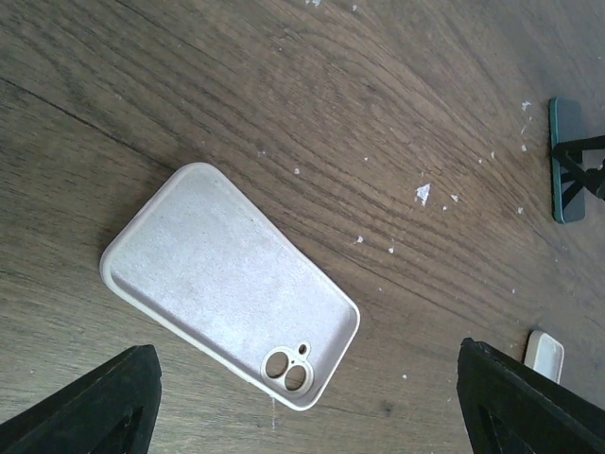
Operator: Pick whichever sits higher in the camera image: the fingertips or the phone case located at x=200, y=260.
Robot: The phone case located at x=200, y=260
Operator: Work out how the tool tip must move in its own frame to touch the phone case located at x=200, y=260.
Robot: Left: 5.7 cm, then down: 2.6 cm, then forward: 10.0 cm
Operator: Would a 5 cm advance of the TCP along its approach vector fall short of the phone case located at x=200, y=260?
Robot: Yes
